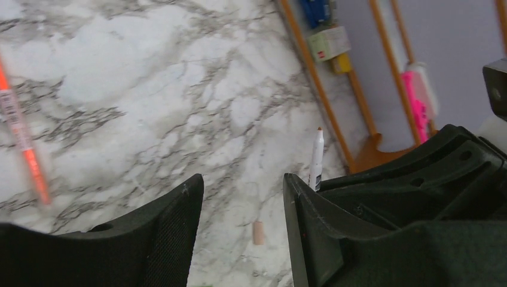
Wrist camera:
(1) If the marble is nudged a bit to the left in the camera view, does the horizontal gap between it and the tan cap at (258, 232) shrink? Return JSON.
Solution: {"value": "no"}
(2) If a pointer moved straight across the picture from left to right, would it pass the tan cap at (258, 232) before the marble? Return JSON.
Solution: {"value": "no"}
